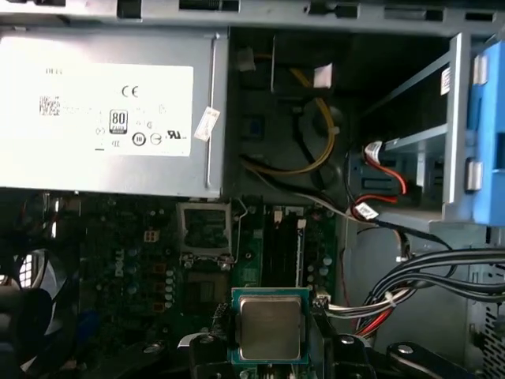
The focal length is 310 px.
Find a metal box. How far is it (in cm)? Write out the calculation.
Pixel: (104, 106)
Edge pixels: (107, 192), (115, 28)
Span in pixels = √((115 - 107)² + (192 - 28)²) = 164 px
Actual span ≈ 7.9 cm
Distance = focal length × actual span / span in pixels = 310 × 7.9 / 164 = 14.9 cm
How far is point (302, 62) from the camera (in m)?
0.151
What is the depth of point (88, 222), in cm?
27.3
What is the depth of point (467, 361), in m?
0.313
